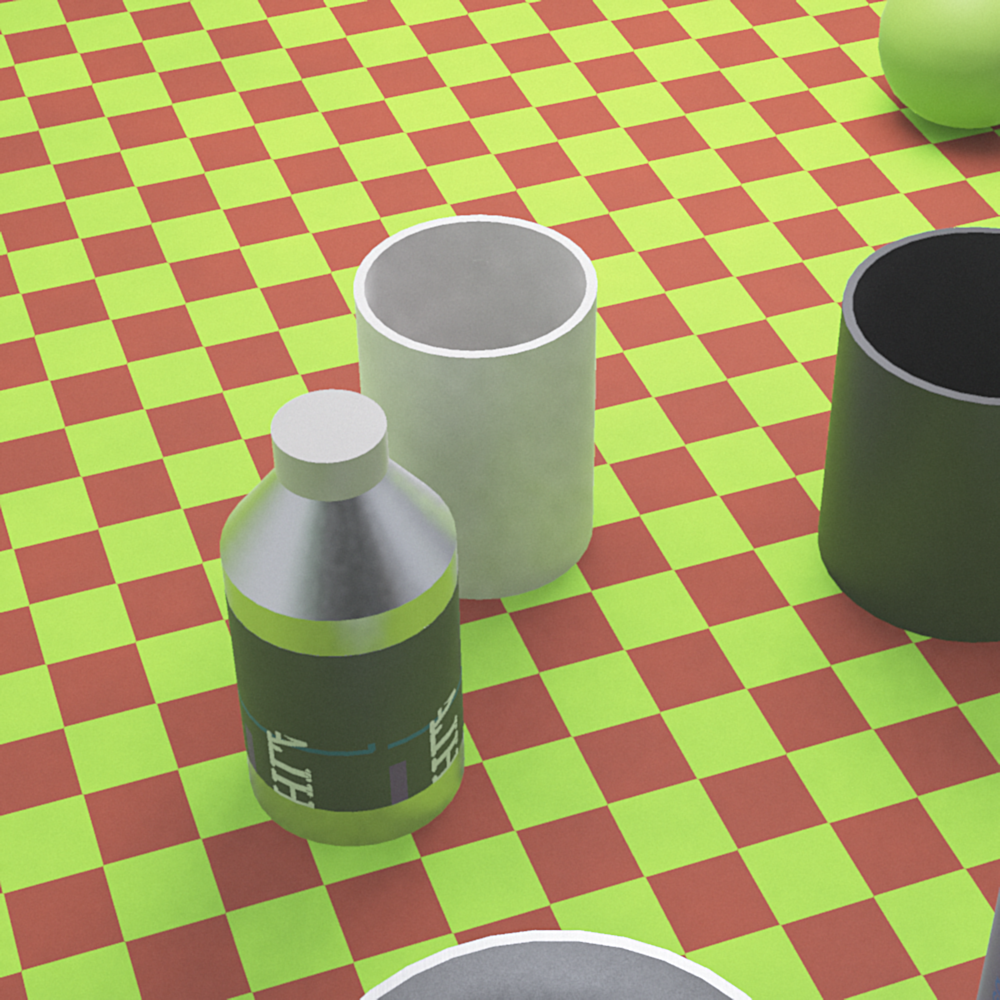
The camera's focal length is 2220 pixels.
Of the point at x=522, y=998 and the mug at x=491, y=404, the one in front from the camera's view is the point at x=522, y=998.
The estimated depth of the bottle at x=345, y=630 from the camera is 22.8in.
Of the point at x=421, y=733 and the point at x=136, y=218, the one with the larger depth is the point at x=136, y=218.
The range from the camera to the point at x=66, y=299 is 33.1in.
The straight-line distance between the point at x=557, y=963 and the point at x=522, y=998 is 0.5in.
